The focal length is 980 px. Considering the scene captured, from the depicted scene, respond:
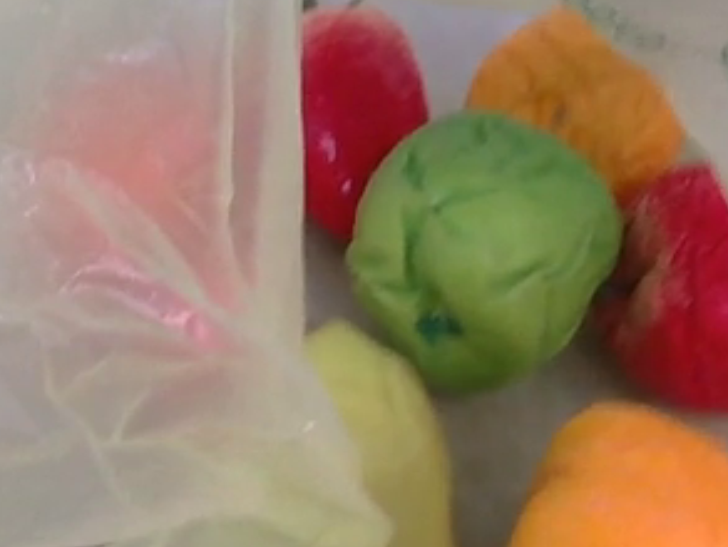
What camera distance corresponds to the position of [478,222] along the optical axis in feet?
0.799

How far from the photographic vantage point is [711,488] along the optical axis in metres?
0.206

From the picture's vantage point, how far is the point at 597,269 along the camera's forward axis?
25.9 cm

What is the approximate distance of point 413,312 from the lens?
254 mm

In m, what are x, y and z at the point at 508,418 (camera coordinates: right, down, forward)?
(0.041, 0.041, 0.276)

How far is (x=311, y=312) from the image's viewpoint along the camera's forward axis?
29.4 centimetres

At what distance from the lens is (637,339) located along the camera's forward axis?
271 millimetres

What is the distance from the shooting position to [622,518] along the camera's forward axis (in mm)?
201

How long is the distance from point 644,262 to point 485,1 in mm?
169

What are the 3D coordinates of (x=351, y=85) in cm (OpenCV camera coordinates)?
(-0.4, -5.4, 29.3)

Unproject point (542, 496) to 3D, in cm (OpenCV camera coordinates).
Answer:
(3.9, 4.9, 21.3)

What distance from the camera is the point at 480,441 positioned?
27.1 cm

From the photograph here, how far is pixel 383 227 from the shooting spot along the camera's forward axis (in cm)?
25.0
